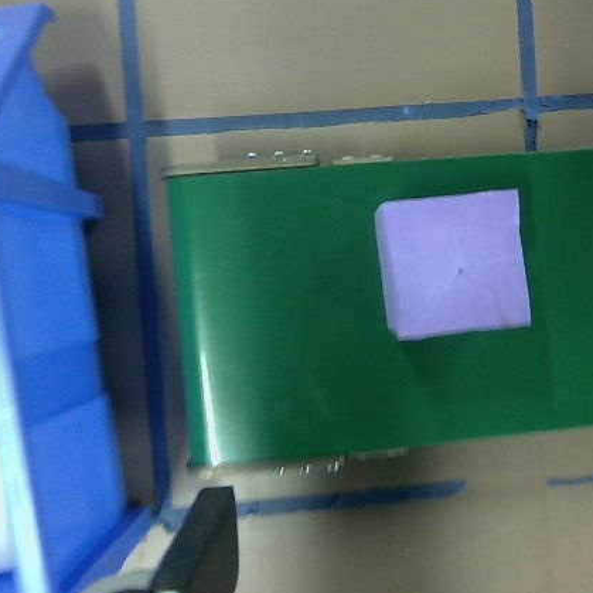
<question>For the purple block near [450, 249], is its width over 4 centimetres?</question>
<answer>yes</answer>
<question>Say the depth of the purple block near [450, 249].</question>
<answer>31.7 centimetres</answer>
